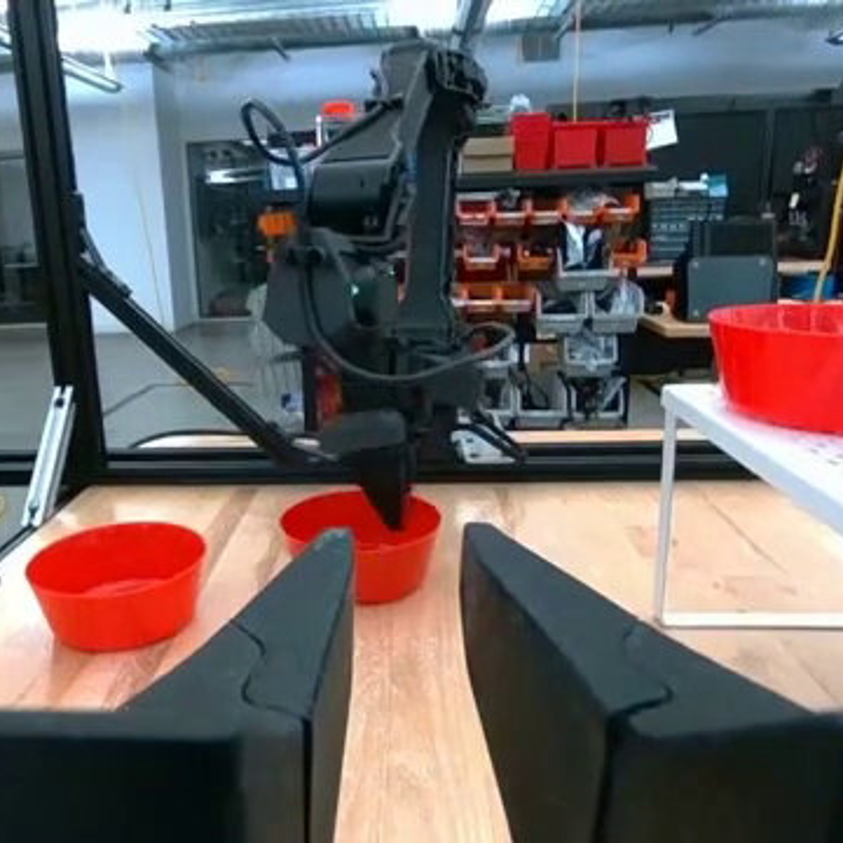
Distance from the claw tips to the red bowl seen at (144, 595) is estimated at 0.388 m.
